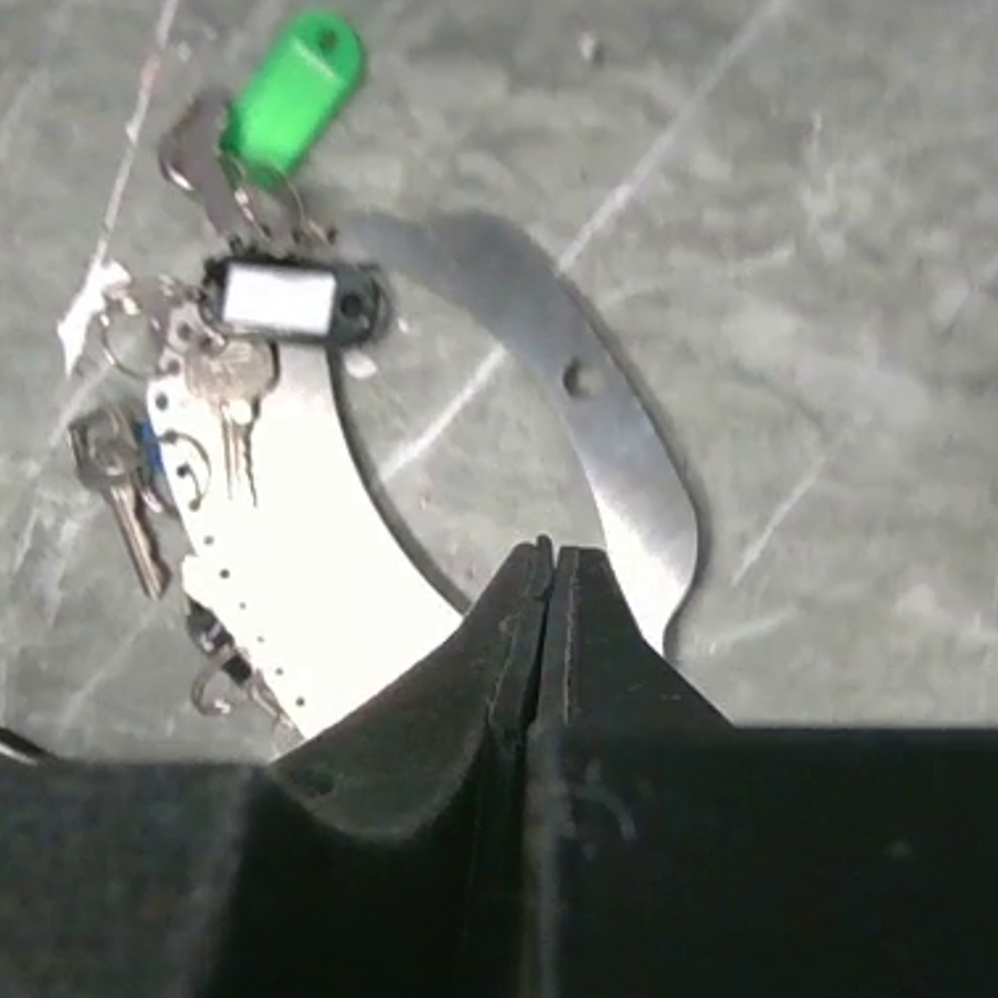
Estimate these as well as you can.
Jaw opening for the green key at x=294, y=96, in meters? Around 0.023 m
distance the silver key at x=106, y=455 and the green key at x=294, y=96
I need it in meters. Around 0.109 m
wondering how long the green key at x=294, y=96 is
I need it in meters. Around 0.044 m
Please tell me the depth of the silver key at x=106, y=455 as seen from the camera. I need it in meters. Around 0.307 m
